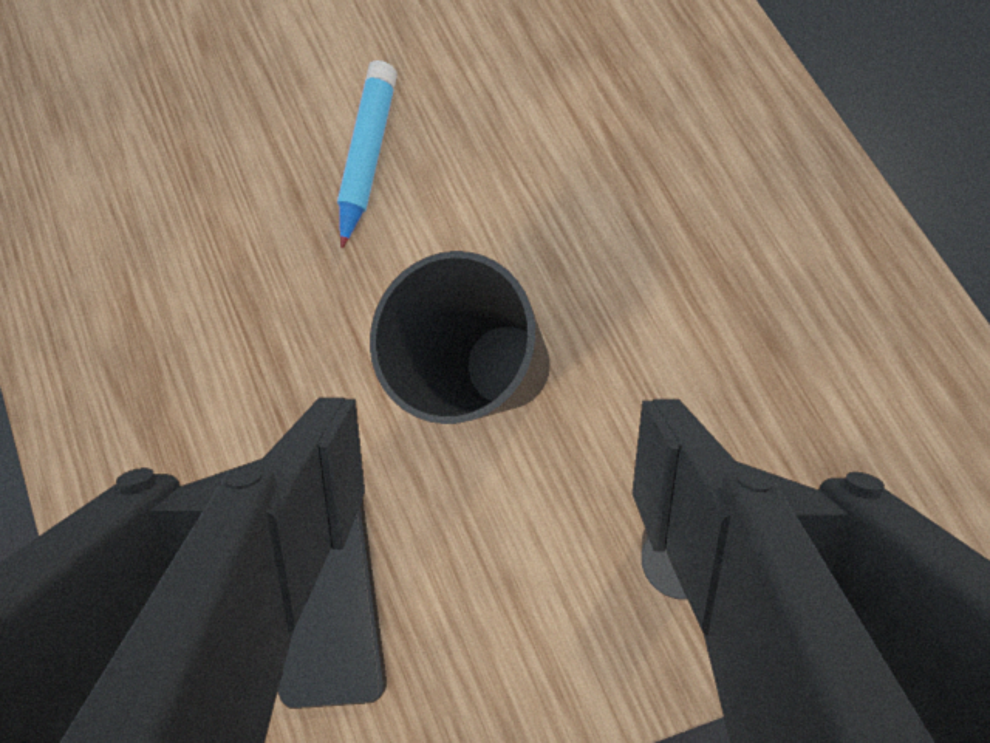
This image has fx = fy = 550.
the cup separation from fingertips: 194 millimetres
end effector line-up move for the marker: Left by 83 millimetres / up by 58 millimetres
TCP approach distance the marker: 272 millimetres
